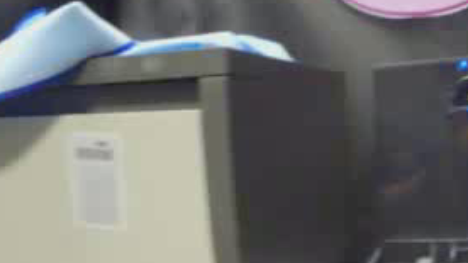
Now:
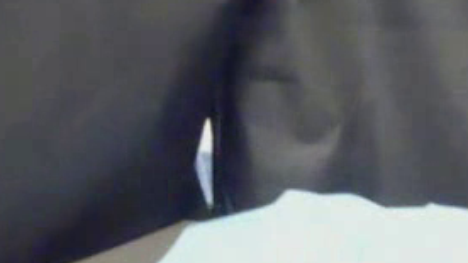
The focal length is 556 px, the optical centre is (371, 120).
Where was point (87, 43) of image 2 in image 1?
out of view
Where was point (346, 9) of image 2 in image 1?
out of view
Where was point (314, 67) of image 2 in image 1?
out of view
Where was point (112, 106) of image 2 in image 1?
out of view
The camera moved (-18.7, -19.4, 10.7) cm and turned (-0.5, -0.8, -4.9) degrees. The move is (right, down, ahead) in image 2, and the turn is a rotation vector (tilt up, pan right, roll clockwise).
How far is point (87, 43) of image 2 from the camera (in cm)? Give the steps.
Same point in image 1: out of view, so can't triangulate
Estimated depth ≈ 38.5 cm
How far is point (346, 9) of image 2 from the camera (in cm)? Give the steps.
Same point in image 1: out of view, so can't triangulate
Estimated depth ≈ 65.1 cm
